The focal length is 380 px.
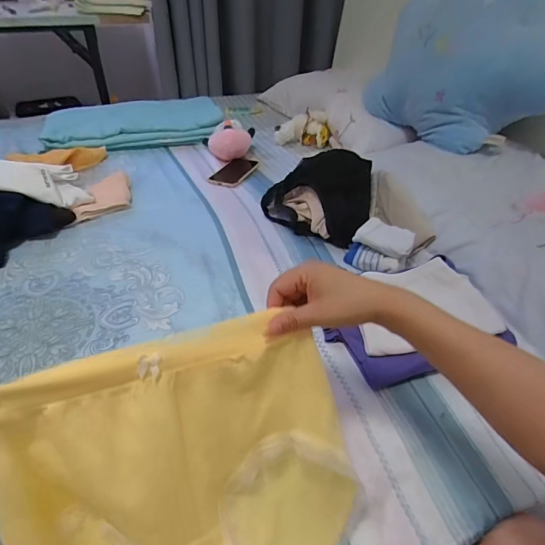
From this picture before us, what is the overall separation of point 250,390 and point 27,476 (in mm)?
184

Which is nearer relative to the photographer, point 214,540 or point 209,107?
point 214,540

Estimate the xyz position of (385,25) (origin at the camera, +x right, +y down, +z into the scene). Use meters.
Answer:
(0.388, -0.849, 1.325)

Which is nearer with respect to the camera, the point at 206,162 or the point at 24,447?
the point at 24,447

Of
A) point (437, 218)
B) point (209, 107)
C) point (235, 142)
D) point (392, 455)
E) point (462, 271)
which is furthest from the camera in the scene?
point (209, 107)

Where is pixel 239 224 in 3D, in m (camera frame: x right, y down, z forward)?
(-0.067, -0.096, 0.774)

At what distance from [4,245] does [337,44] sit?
140.3 cm

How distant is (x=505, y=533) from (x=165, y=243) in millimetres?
633

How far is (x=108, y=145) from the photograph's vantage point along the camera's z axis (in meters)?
1.03

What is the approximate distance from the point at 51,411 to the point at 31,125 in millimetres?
1163

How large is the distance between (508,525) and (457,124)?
2.367ft

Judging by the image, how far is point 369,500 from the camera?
0.41 m

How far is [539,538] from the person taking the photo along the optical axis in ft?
1.25

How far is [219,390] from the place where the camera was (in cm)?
34.9

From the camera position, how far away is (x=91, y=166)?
0.98 m

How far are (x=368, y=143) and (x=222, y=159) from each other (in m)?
0.38

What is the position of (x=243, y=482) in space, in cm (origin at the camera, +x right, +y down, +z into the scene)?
(-2.9, 20.4, 37.4)

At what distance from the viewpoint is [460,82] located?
0.77 m

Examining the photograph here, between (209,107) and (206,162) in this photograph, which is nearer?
(206,162)

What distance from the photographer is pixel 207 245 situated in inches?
28.33

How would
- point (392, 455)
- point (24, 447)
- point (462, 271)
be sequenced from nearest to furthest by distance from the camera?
point (24, 447), point (392, 455), point (462, 271)

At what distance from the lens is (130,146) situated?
1.05m

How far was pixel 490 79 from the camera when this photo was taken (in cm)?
74.7
